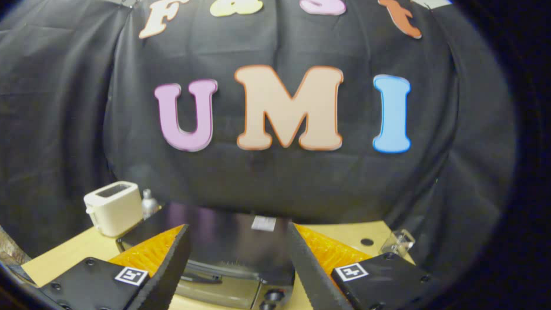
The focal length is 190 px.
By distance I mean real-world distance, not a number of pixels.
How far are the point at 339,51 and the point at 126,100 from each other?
0.954m

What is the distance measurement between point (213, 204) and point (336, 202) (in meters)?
0.494

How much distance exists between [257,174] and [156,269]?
62.3cm

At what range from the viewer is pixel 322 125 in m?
0.618

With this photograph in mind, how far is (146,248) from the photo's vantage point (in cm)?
8.4

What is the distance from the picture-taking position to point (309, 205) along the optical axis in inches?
27.55

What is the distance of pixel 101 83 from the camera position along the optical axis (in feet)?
1.976

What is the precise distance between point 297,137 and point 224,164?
0.292 meters

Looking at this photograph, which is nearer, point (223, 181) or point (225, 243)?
point (225, 243)

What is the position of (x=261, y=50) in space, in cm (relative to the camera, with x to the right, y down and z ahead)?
(-3.1, -41.5, 57.6)

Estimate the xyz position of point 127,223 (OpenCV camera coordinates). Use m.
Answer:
(-0.512, 0.291, 0.494)

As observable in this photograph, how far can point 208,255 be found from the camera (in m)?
0.273

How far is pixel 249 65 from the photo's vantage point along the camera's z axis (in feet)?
1.939

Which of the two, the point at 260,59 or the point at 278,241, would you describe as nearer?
the point at 278,241

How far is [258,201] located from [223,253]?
1.432 ft

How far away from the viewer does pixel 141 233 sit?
289 mm

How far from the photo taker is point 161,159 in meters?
0.731

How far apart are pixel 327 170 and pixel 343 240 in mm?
292

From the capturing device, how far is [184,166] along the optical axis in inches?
28.49

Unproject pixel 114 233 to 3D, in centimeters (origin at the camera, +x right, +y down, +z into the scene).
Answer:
(-52.5, 32.2, 42.8)

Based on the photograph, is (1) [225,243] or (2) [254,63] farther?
(2) [254,63]
